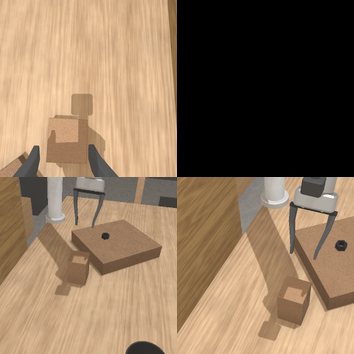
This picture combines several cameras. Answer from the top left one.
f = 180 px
**Distance from the end of the fingers to the box @ (67, 141), please. Give it in inches. Just the number.**
4.0

